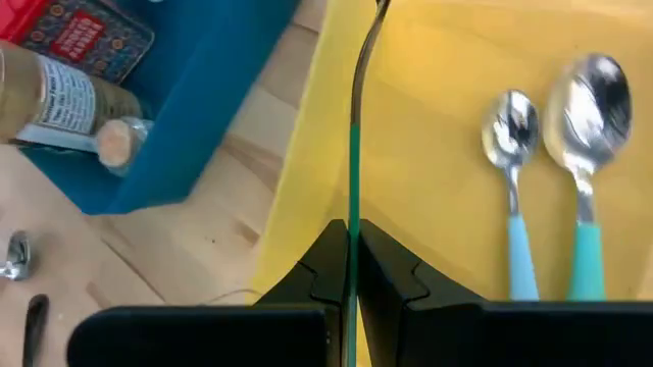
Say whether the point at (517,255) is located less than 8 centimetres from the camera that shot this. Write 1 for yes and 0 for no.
0
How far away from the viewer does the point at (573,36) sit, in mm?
184
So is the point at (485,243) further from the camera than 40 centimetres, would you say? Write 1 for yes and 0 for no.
0
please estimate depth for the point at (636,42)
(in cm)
17.5
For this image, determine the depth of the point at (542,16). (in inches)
7.5
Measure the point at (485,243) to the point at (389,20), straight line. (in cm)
15.4
